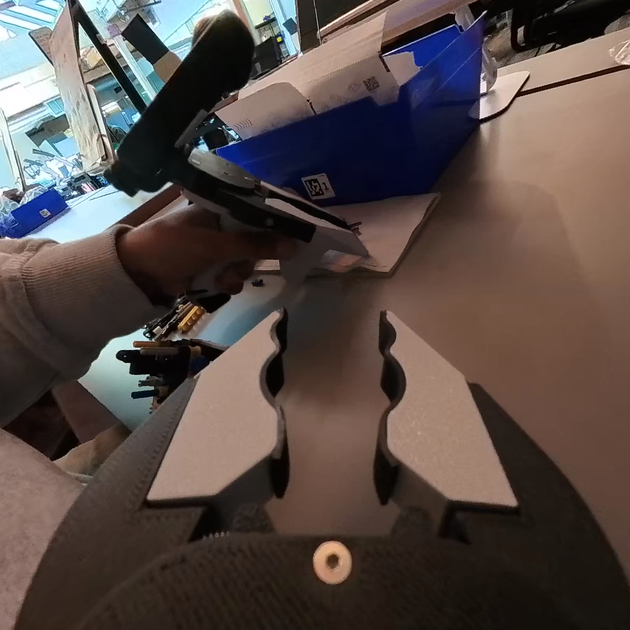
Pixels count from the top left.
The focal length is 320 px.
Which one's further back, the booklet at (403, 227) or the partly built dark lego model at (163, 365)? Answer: The booklet.
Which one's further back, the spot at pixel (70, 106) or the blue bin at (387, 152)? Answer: The spot at pixel (70, 106).
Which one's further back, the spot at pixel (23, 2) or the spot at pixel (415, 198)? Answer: The spot at pixel (23, 2).
